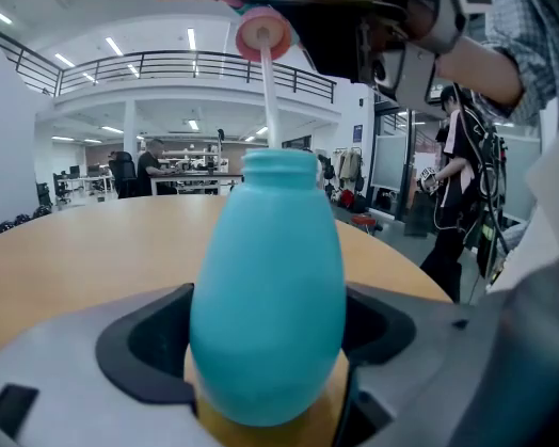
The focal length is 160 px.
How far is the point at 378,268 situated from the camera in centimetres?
24.7

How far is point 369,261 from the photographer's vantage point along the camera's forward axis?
0.266 meters

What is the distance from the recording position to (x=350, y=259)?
271 millimetres

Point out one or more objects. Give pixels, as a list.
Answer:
- teal spray bottle [268, 286]
- person [458, 179]

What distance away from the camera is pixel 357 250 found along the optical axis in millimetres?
306
